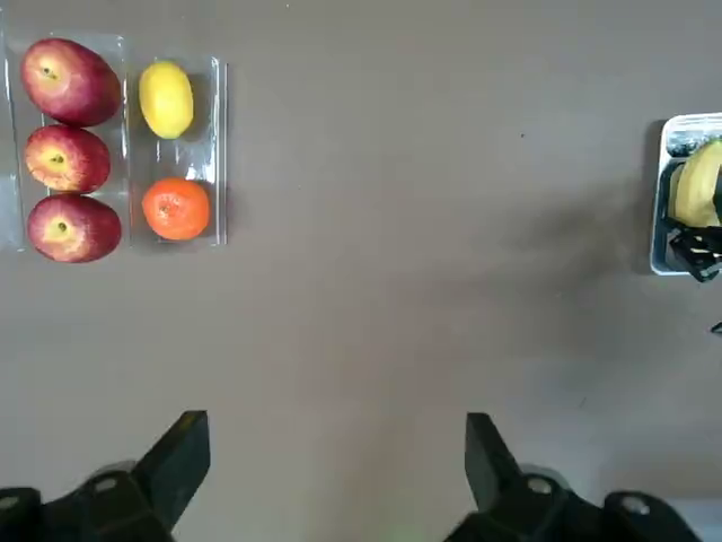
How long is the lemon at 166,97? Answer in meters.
That's around 0.083 meters.
